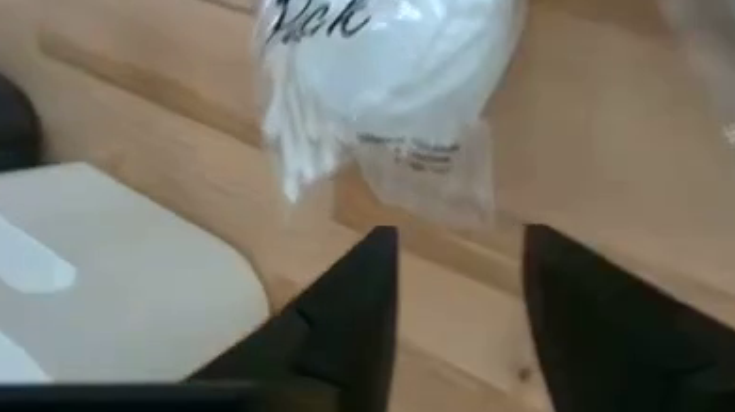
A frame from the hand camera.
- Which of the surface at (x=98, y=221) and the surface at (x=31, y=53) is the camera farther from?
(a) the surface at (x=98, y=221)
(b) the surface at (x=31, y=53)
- b
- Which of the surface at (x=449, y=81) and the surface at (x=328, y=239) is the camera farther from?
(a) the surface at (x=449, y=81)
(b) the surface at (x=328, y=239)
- b
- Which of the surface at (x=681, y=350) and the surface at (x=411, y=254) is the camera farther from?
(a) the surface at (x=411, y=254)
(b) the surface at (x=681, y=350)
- a
